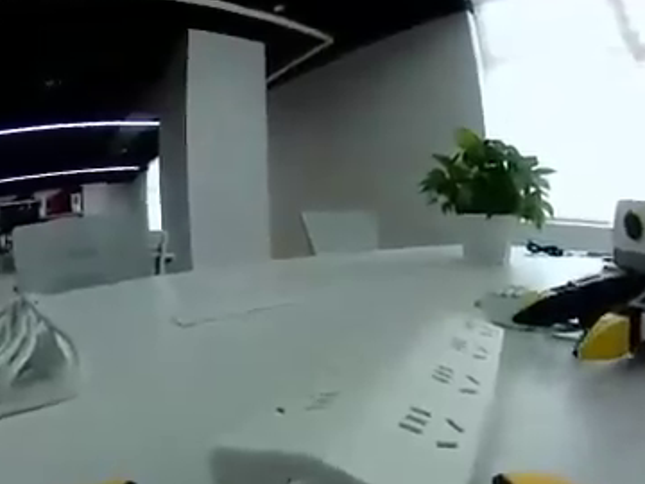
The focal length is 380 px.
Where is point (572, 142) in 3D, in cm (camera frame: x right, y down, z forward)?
(148.2, -65.6, 187.2)

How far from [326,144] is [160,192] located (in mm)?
1440

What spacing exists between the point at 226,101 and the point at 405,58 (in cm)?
138.8

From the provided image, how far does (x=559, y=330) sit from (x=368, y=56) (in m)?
2.896

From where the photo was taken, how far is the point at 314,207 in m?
3.204

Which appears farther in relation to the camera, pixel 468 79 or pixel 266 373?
pixel 468 79

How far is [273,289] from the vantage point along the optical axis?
0.585 meters

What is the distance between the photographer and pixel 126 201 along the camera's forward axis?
4.468 m

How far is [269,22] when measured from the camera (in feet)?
8.385

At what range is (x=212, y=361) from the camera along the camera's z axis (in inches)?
10.50

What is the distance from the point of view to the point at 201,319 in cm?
39.5

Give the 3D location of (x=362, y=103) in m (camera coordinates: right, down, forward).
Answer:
(0.317, -1.090, 2.828)

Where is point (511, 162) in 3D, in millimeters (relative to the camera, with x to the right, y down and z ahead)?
(494, -225, 903)

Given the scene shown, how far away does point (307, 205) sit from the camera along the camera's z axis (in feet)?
10.667

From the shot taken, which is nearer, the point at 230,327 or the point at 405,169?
the point at 230,327

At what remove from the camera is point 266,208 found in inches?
118.20

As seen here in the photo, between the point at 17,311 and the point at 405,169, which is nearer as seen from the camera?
the point at 17,311

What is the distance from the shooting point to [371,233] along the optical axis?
1.779 meters

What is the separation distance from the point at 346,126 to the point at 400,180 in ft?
2.203

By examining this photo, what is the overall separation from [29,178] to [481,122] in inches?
192.32

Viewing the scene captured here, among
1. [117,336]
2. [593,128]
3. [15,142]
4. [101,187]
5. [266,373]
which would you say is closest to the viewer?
[266,373]

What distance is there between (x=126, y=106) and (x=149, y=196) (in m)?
1.163

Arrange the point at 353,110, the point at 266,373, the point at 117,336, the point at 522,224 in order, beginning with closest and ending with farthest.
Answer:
the point at 266,373, the point at 117,336, the point at 522,224, the point at 353,110
